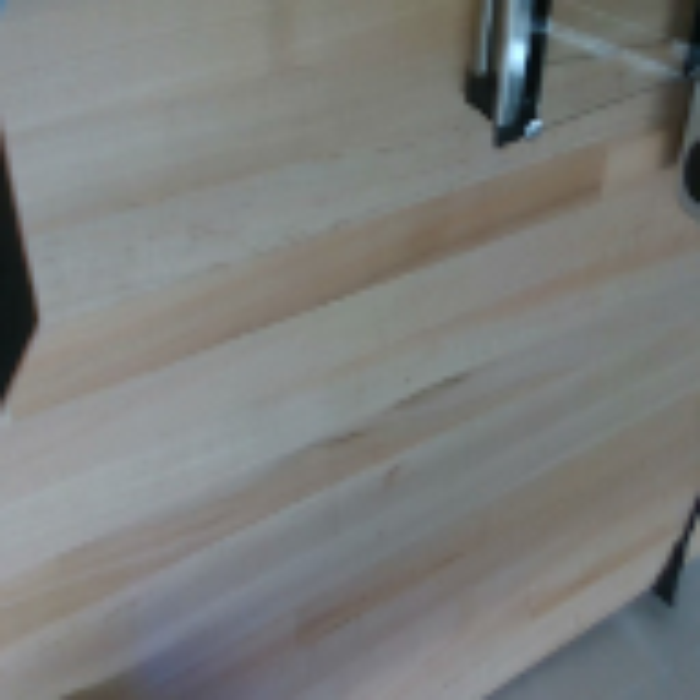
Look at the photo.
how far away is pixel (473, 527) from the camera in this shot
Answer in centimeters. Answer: ~56.4cm
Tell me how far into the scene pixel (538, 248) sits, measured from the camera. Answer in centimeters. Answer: ~47.4cm
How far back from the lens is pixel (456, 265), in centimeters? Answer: ~44.6cm
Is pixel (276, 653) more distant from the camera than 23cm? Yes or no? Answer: yes
